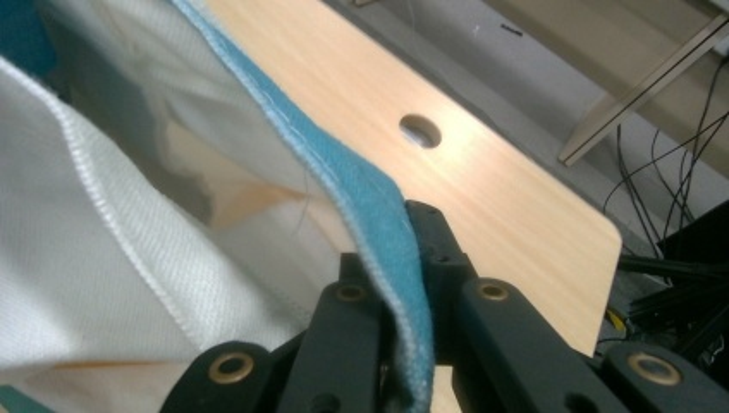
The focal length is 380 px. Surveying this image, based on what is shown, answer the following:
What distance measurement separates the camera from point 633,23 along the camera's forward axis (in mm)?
1234

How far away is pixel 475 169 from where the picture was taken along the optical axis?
0.405 metres

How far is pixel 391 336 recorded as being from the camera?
7.1 cm

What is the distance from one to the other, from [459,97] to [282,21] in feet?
4.518

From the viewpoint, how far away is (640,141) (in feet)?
6.233

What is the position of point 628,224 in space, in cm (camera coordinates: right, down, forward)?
(107.8, 7.5, 151.2)

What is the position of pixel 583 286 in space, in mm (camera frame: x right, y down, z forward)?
(216, 79, 365)

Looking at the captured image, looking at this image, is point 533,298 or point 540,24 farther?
point 540,24

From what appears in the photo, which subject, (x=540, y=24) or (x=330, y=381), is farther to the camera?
(x=540, y=24)

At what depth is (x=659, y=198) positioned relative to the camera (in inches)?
66.27

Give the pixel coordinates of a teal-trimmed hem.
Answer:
(379,207)

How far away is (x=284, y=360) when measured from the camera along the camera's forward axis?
0.061 metres

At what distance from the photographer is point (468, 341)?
2.66 inches

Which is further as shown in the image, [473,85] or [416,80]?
[473,85]

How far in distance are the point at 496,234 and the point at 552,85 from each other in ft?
6.583

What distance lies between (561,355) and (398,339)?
0.090 feet

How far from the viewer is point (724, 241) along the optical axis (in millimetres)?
1058

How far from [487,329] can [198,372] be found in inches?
1.79
